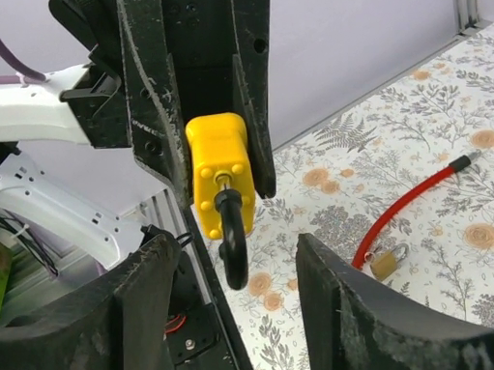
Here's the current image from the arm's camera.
Aligning the TCP with the small brass padlock at (383, 264) requires a shift to the right.
The forward distance from the fingertips along the gripper's axis to the small brass padlock at (383, 264) is 185 mm.
